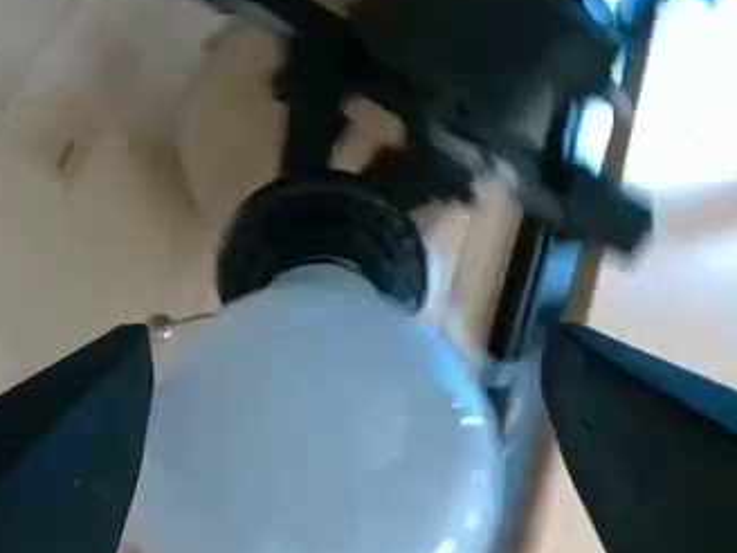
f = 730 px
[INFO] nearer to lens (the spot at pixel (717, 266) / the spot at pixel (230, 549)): spot at pixel (230, 549)
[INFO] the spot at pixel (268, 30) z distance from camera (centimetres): 22.0
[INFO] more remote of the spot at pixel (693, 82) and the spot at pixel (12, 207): spot at pixel (693, 82)
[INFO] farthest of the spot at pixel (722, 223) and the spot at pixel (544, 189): spot at pixel (722, 223)
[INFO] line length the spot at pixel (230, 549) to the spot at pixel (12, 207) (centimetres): 25.9
